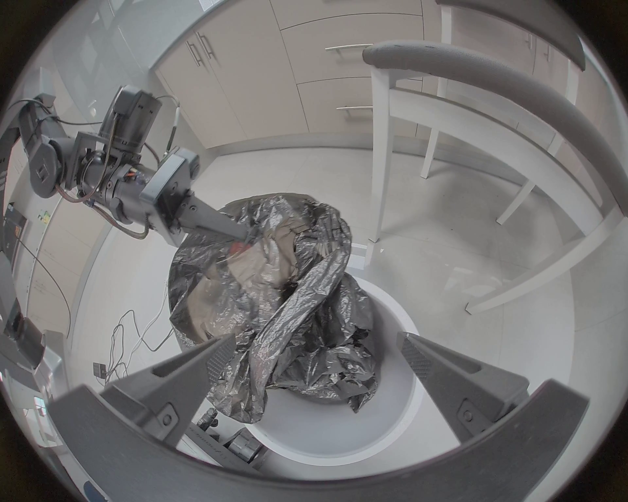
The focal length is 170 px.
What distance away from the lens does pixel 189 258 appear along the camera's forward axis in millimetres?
152

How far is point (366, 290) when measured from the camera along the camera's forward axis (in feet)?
0.616

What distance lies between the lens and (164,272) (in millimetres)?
623

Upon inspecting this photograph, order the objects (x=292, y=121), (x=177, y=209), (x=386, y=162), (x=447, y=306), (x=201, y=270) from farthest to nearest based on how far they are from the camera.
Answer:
1. (x=292, y=121)
2. (x=447, y=306)
3. (x=386, y=162)
4. (x=201, y=270)
5. (x=177, y=209)

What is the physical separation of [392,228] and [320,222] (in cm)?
37.3

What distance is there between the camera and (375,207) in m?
0.365

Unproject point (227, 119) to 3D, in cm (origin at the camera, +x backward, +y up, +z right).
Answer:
(-69.7, 69.8, -46.4)

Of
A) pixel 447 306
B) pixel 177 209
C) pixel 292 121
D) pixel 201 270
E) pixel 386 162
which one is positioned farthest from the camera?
pixel 292 121

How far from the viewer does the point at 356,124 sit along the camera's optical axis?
0.573 meters

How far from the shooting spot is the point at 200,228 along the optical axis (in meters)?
0.139

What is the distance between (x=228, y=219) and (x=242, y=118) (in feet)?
2.850

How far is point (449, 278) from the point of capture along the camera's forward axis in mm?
383

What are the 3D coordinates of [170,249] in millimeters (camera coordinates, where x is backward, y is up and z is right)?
(-688, 8, -721)

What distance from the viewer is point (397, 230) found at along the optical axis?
0.483 m

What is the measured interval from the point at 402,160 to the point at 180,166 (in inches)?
30.83

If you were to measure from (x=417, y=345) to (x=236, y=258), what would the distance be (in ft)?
0.543

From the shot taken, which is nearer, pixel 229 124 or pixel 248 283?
pixel 248 283

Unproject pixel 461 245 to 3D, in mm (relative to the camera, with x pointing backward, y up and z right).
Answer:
(-414, 18, 445)

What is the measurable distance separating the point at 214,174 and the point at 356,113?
2.889ft

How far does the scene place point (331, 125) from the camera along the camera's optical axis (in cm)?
61.3

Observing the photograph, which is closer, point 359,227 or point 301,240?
point 301,240

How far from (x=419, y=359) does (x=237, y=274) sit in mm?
160

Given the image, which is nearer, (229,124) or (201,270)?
(201,270)
